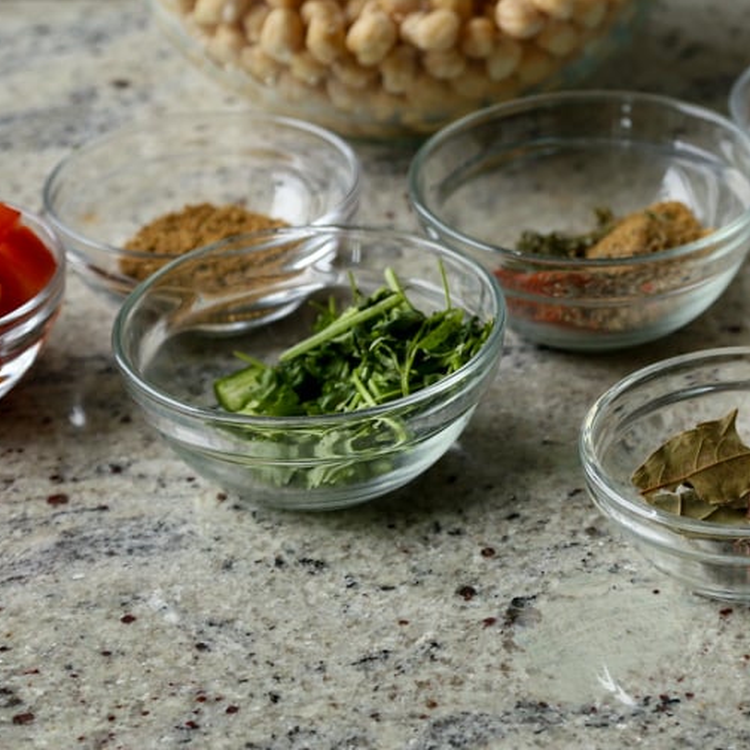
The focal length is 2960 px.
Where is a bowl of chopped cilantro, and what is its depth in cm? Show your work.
Location: (311, 362)
Endpoints: (122, 372), (500, 347)
Size in pixels = √((500 − 122)² + (372 − 347)²) = 379 px
Actual size ≈ 10.5 cm
Distance = focal length × actual size / size in pixels = 2960 × 10.5 / 379 = 82.0 cm
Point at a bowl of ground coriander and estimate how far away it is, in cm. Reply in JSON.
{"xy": [597, 212], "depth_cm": 90.6}
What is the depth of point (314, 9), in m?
0.912
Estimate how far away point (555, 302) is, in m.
0.849
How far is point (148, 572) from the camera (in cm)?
78.7
